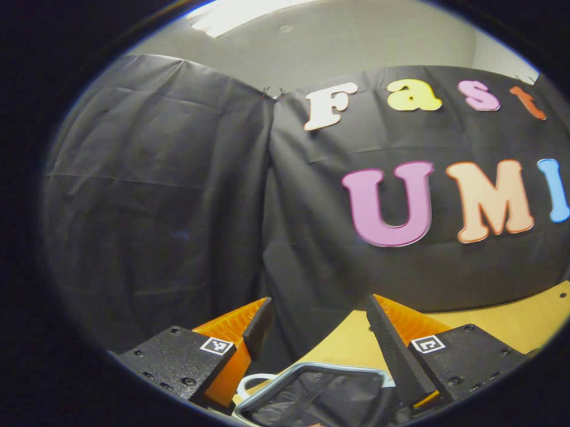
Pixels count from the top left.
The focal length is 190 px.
Input: In this picture, how far from the camera is the spot at pixel (246,214)? [centimeters] Use a full sentence.
Output: As far as I can tell, the spot at pixel (246,214) is 85.0 centimetres from the camera.
Input: Could you check which is nearer to the camera, the spot at pixel (298,294) or the spot at pixel (390,164)? Use a full sentence.
Output: Between the spot at pixel (390,164) and the spot at pixel (298,294), the nearer to the camera turns out to be the spot at pixel (390,164).
Input: the depth at the spot at pixel (200,140)? [centimeters] Use a full sentence.
Output: Looking through the camera, the spot at pixel (200,140) is about 70.2 centimetres away.
Input: How much distance separates the camera from the spot at pixel (340,156)? [centimeters] Tell me briefly.
Output: The depth of the spot at pixel (340,156) is 67.0 centimetres.
Input: What is the distance between the camera and the spot at pixel (456,120)? [centimeters] Use a full sentence.
Output: The photo places the spot at pixel (456,120) at a depth of 37.2 centimetres.
Input: The spot at pixel (395,281) is how far from the camera? [centimeters] Tell me briefly.
Output: The depth of the spot at pixel (395,281) is 54.0 centimetres.
